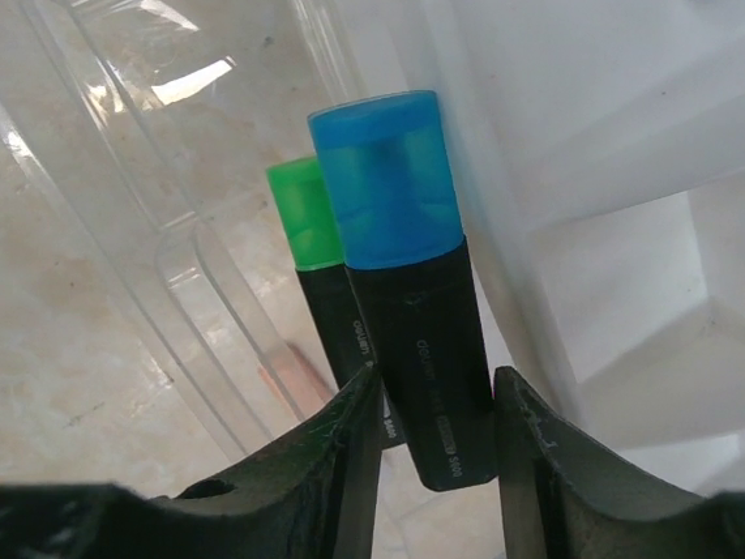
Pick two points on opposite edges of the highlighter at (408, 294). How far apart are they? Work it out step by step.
True size ≈ 2.7 cm
Edge pixels: (359, 305), (473, 281)
Apparent size = √((473 - 359)² + (305 - 281)²) = 116 px
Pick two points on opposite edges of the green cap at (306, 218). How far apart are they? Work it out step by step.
True size ≈ 3.2 cm
Edge pixels: (291, 162), (320, 266)
Apparent size = √((320 - 291)² + (266 - 162)²) = 108 px
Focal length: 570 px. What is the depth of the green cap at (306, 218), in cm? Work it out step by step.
Distance from the camera = focal length × true size / apparent size = 570 × 3.2 / 108 = 16.9 cm
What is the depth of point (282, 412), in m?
0.352
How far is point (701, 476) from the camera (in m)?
0.183
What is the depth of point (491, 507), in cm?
42.5
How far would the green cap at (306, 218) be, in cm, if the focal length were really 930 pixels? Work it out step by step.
Distance from the camera = focal length × true size / apparent size = 930 × 3.2 / 108 = 27.6 cm
